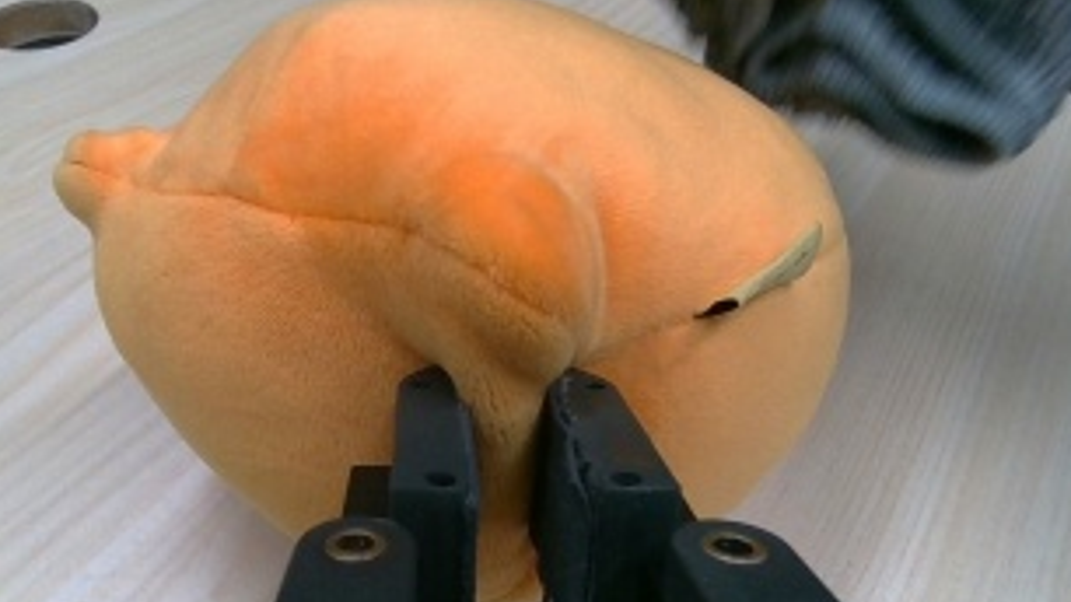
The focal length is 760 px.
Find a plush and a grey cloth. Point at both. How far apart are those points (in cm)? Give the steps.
Plush: at (460, 187), depth ≈ 9.2 cm
Grey cloth: at (939, 54), depth ≈ 15.9 cm
Difference across the image ≈ 11.4 cm
Depth difference = 15.9 - 9.2 = 6.7 cm
Total distance = sqrt(difference across the image^2 + depth difference^2) = sqrt(11.4^2 + 6.7^2) = 13.2 cm
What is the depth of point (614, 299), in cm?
10.0
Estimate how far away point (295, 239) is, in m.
0.100
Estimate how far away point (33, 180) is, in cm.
26.3
